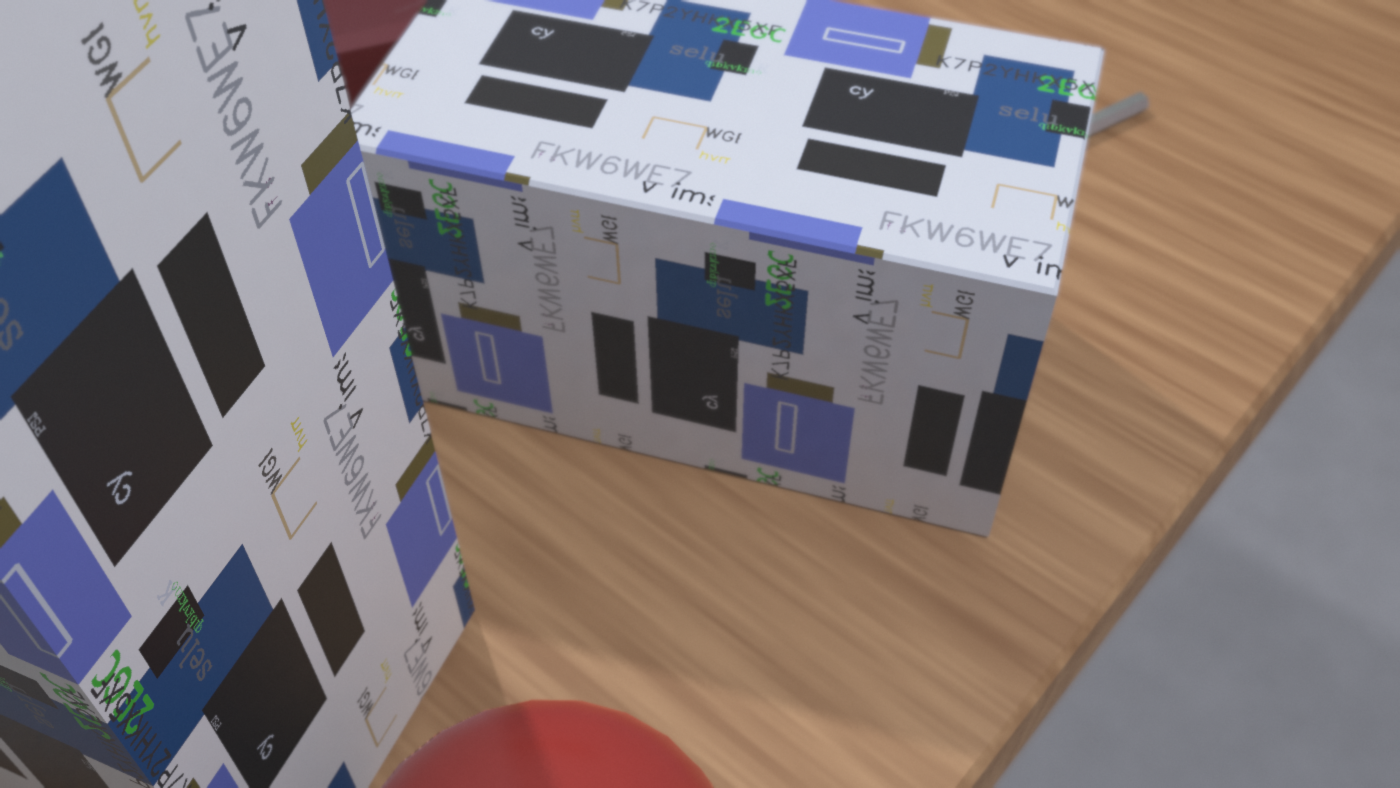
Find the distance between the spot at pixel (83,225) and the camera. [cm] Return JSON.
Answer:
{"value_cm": 14.0}
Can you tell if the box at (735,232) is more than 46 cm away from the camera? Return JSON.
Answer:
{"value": false}
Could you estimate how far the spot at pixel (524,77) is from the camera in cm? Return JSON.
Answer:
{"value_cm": 26.5}
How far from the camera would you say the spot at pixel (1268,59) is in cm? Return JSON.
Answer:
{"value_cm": 38.4}
